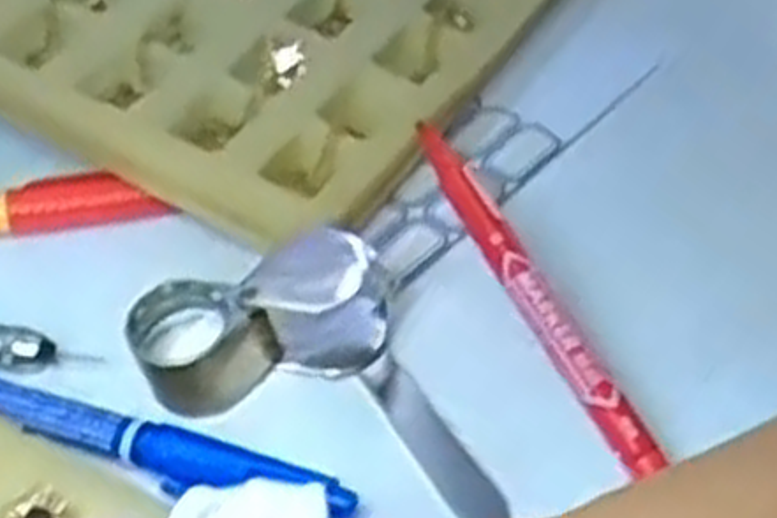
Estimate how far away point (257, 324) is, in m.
0.302
